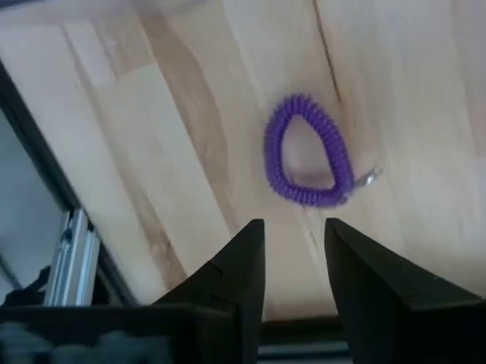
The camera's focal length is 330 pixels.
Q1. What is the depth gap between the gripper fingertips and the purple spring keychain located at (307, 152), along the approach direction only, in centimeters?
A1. Around 6.4cm

